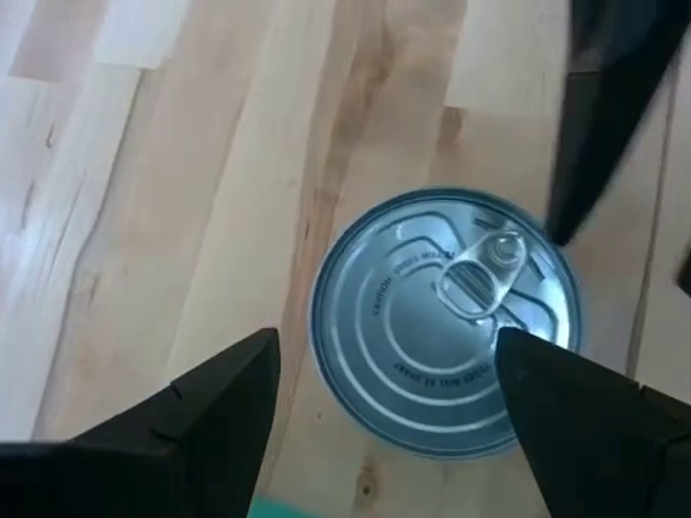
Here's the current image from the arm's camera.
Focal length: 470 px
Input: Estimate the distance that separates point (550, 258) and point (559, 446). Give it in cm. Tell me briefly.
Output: Straight line: 7.5 centimetres.
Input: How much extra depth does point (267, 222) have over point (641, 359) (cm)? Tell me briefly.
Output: The gap is 3.3 centimetres.
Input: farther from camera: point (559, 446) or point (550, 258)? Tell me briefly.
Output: I think point (550, 258).
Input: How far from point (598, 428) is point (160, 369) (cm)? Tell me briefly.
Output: Best guess: 17.0 centimetres.
